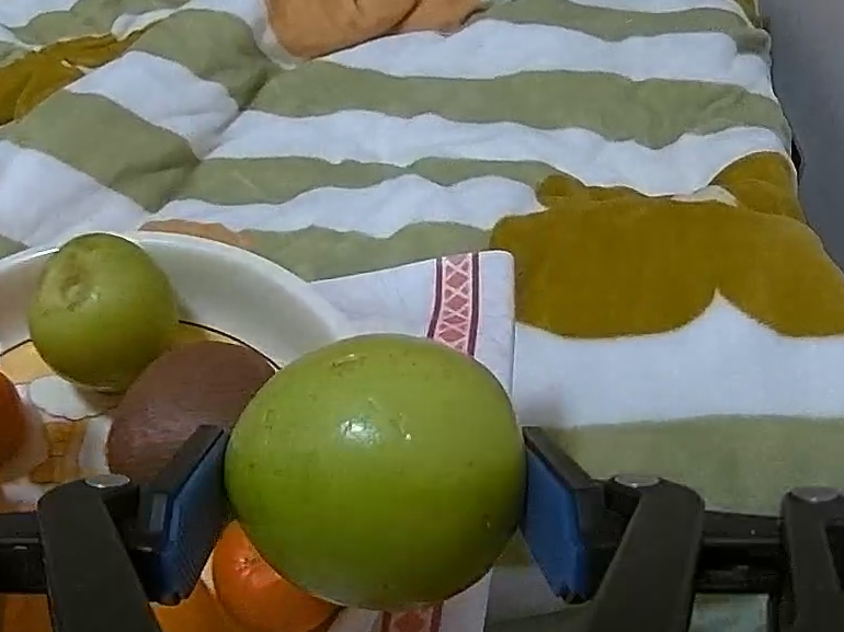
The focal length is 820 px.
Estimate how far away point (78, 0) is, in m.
0.852
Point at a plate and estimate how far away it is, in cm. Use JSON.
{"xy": [282, 295], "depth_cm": 26.9}
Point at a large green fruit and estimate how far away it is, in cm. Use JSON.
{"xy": [375, 468], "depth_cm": 11.5}
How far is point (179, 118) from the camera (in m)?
0.670
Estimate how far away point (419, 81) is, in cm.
72.4
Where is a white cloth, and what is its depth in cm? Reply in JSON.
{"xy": [468, 299], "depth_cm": 31.6}
